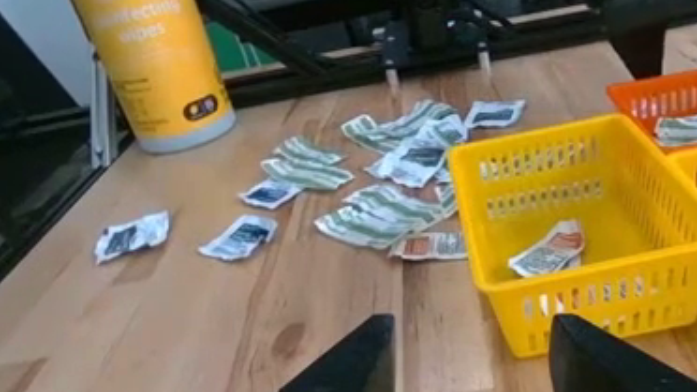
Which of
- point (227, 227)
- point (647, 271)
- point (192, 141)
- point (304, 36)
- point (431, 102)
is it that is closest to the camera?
point (647, 271)

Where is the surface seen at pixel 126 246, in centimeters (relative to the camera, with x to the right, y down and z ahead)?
(-16.9, 4.0, 49.2)

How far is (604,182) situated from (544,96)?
0.219m

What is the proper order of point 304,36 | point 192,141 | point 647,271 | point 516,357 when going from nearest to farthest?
1. point 647,271
2. point 516,357
3. point 192,141
4. point 304,36

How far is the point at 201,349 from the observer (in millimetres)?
356

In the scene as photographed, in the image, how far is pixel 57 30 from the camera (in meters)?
2.872

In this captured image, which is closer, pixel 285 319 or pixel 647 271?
pixel 647 271

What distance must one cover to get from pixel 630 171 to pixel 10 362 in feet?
1.297

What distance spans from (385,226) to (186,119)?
0.315 meters

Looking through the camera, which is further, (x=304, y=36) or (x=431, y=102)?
(x=304, y=36)

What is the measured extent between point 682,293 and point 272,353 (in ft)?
0.693

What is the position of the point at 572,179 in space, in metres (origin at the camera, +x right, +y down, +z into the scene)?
(0.143, -0.011, 0.377)

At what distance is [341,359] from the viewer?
0.279 feet

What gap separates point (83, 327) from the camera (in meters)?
0.409

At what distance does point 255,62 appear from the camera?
0.847 m

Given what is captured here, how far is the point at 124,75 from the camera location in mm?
639

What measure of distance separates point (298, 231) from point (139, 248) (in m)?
0.129

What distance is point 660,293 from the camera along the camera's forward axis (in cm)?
25.3

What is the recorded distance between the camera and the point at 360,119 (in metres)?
0.603

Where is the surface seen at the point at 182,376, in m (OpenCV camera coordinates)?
(-0.089, 0.099, 0.340)

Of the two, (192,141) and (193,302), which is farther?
(192,141)

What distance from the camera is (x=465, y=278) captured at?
1.155 feet

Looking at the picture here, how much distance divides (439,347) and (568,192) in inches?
5.71
